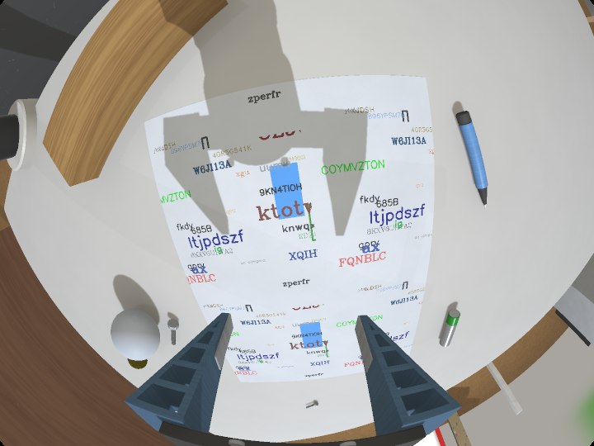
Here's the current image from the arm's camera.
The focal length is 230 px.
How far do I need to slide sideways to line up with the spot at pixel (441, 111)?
Right: 10.9 cm
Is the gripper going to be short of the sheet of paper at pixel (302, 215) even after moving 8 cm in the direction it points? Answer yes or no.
No
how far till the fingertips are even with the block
1.6 cm
